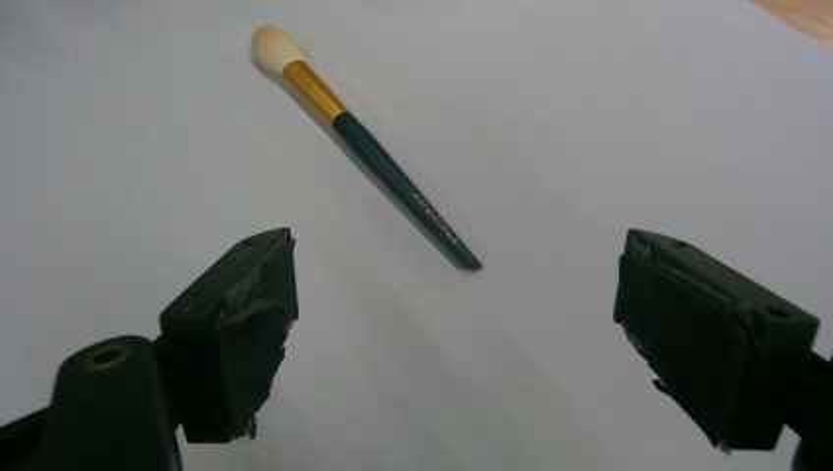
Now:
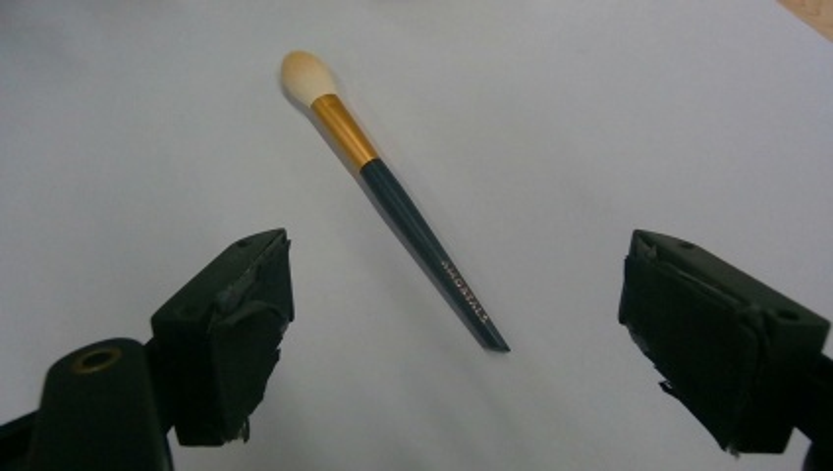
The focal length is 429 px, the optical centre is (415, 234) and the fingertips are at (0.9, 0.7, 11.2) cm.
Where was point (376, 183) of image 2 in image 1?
[347, 134]
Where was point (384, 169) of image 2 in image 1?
[355, 122]
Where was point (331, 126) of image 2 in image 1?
[300, 87]
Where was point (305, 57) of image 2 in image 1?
[273, 30]
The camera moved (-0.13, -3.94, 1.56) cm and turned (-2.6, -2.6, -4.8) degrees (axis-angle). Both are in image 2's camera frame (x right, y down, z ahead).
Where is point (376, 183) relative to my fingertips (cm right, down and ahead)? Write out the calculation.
Match in image 1: (347, 134)
Lens distortion: small
With the camera's turn undone = (347, 134) rotated by (2.6, 2.6, 4.8) degrees = (376, 109)
Shift in y = 109 − 183 = -74 px
Pixels from centre = 109 − 234 = -125 px
Depth = (focal length × move down − pixels from centre × move ahead) ÷ shift = (429 × (-3.94) − (-125) × 1.56) ÷ (-74) = (-1690.26 − (-195)) ÷ (-74) = -1495.26 ÷ (-74) = 20.2 cm
Right of the camera = (x − centre x) × depth ÷ focal length = (376 − 415) × 20.2 ÷ 429 = -1.8 cm
Down from the camera = (y − centre y) × depth ÷ focal length = (183 − 234) × 20.2 ÷ 429 = -2.4 cm
From the fingertips = (right, down, depth) − fingertips = (-1.8, -2.4, 20.2) − (0.9, 0.7, 11.2) = (-2.7, -3.1, 9.0) cm
Would closing now pinch that exact spot? no
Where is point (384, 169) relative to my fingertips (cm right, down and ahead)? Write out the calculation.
Match in image 1: (355, 122)
Lens distortion: small
With the camera's turn undone = (355, 122) rotated by (2.6, 2.6, 4.8) degrees = (385, 98)
Shift in y = 98 − 169 = -71 px
Pixels from centre = 98 − 234 = -136 px
Depth = (focal length × move down − pixels from centre × move ahead) ÷ shift = (429 × (-3.94) − (-136) × 1.56) ÷ (-71) = (-1690.26 − (-212.16)) ÷ (-71) = -1478.1 ÷ (-71) = 20.8 cm
Right of the camera = (x − centre x) × depth ÷ focal length = (384 − 415) × 20.8 ÷ 429 = -1.5 cm
Down from the camera = (y − centre y) × depth ÷ focal length = (169 − 234) × 20.8 ÷ 429 = -3.2 cm
From the fingertips = (right, down, depth) − fingertips = (-1.5, -3.2, 20.8) − (0.9, 0.7, 11.2) = (-2.4, -3.9, 9.6) cm
Would closing now pinch that exact spot? no
